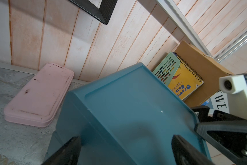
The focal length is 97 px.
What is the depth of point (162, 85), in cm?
21.7
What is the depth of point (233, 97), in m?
0.190
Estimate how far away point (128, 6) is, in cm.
31.3
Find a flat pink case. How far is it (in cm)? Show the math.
Pixel: (39, 94)
Endpoints: (23, 124), (53, 63)
Apparent span = √((53 - 23)² + (124 - 63)²) = 68 px
Physical span ≈ 19.2 cm
Distance = focal length · physical span / apparent span = 97 · 19.2 / 68 = 27.4 cm
